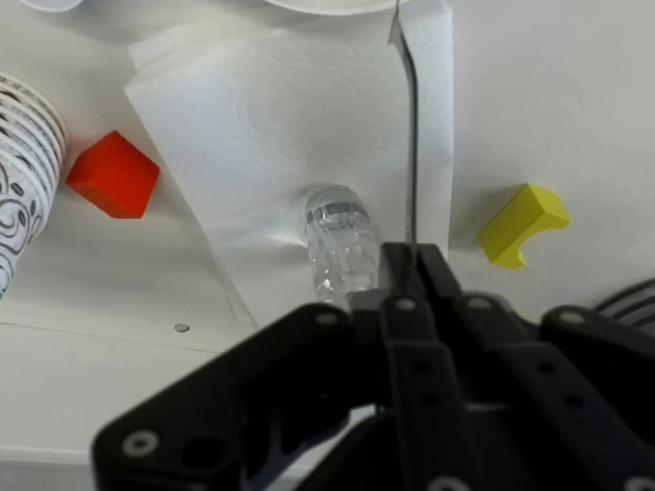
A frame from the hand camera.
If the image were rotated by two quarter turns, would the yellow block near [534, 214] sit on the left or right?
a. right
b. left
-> b. left
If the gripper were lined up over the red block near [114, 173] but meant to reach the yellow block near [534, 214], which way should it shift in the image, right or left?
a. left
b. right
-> b. right
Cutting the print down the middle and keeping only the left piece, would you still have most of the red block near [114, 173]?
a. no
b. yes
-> b. yes
